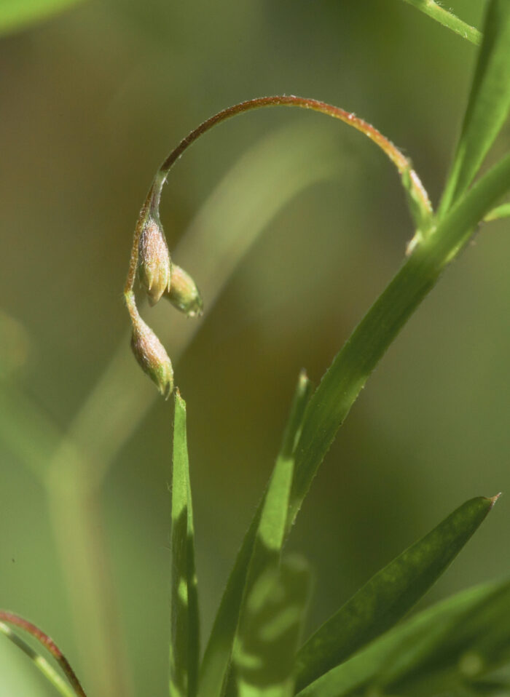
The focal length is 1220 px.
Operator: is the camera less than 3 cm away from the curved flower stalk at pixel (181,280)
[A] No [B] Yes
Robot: A
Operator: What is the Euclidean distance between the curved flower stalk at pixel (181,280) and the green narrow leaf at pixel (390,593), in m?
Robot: 0.019 m
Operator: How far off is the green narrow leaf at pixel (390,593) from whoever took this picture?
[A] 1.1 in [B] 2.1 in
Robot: B
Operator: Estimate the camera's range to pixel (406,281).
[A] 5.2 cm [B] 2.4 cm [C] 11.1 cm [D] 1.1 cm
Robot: A
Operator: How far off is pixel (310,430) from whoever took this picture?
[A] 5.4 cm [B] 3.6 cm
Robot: A
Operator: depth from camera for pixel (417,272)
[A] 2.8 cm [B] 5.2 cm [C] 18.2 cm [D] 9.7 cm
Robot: B
